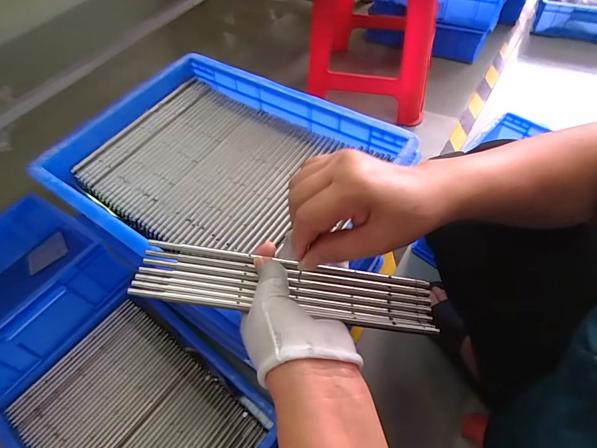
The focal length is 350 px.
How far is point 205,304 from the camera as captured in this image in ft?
0.93

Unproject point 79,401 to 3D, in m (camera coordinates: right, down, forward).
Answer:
(-0.368, 0.298, 0.592)

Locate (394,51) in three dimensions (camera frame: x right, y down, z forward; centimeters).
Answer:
(34.0, -60.8, 124.5)

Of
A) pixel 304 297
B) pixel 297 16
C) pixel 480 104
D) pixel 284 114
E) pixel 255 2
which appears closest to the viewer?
pixel 304 297

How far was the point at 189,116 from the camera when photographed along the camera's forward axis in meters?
0.54

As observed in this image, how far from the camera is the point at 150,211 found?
455 mm

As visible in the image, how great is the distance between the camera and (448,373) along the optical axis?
0.66 m

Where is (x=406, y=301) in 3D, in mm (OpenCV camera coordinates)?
(95, 68, 310)

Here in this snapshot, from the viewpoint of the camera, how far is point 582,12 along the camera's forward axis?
3.745ft

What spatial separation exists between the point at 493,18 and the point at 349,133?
93.1 centimetres

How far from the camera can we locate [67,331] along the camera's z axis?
63.2cm

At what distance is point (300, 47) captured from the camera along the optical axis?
1.26 metres

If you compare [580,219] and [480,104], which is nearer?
[580,219]

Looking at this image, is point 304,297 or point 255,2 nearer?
point 304,297

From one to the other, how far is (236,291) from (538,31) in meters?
1.48

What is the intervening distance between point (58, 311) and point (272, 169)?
46.0cm

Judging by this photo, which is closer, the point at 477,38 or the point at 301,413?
the point at 301,413

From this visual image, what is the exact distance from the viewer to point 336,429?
207mm

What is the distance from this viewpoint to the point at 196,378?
24.26 inches

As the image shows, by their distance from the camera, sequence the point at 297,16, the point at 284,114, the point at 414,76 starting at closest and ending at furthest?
the point at 284,114 < the point at 414,76 < the point at 297,16

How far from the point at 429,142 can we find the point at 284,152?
0.64m

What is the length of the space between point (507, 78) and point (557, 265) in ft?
5.59

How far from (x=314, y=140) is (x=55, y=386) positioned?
1.964 feet
